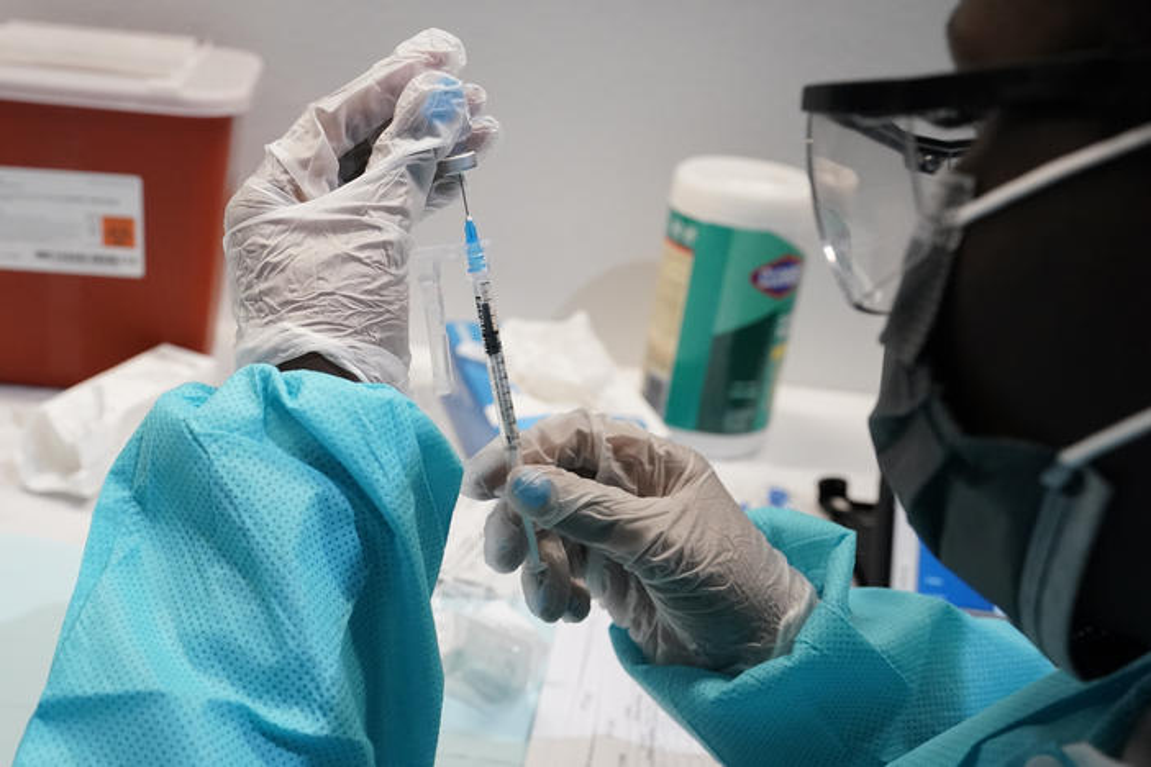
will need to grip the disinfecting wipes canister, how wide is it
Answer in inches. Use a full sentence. Edge to edge, the disinfecting wipes canister spans 3.2 in.
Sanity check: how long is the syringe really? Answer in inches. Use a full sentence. End to end, the syringe spans about 7.0 in.
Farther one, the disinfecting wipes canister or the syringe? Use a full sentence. Of the pair the disinfecting wipes canister and the syringe, the one farther out is the disinfecting wipes canister.
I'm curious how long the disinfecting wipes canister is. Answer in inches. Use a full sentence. The maximum extent of the disinfecting wipes canister is roughly 7.1 in.
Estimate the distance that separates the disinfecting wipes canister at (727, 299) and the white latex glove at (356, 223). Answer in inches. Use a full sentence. The distance of the disinfecting wipes canister at (727, 299) from the white latex glove at (356, 223) is about 14.8 in.
